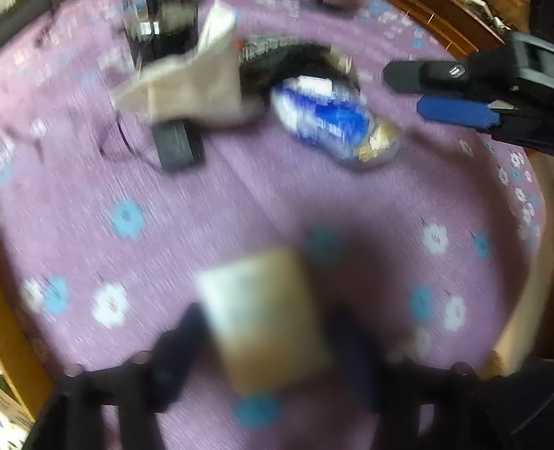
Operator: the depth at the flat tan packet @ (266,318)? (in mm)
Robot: 108
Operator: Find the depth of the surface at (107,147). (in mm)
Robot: 140
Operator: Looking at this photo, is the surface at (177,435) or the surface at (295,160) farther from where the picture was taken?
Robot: surface at (295,160)
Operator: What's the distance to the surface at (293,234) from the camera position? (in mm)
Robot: 140
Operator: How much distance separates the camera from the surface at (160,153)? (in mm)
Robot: 131
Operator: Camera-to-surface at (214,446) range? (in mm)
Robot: 90
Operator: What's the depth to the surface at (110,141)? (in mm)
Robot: 141
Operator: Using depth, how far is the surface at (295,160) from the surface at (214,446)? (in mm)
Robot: 177
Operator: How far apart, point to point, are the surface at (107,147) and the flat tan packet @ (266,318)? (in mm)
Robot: 154
